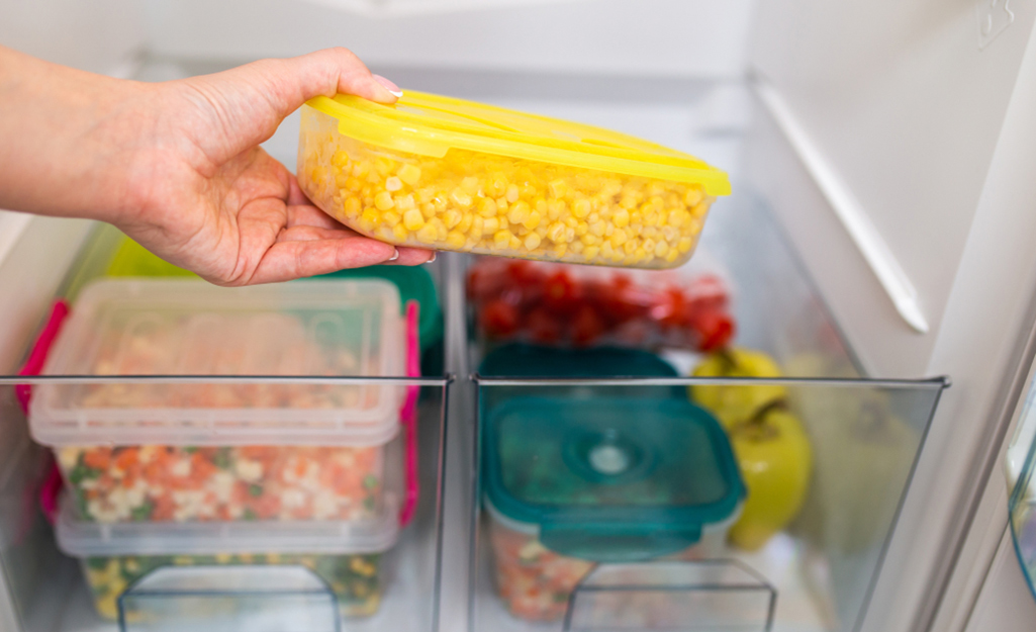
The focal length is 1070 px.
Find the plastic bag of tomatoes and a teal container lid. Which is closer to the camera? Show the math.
Plastic bag of tomatoes: pixel (599, 304), depth ≈ 70.3 cm
Teal container lid: pixel (609, 473), depth ≈ 56.4 cm
Comparison: 56.4 < 70.3
Closer to the camera: teal container lid
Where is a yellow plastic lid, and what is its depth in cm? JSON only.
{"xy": [510, 138], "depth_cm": 44.4}
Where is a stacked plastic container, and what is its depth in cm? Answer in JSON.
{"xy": [229, 431], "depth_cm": 50.5}
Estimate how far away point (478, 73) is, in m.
0.721
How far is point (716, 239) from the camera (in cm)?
77.6
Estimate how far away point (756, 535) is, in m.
0.606
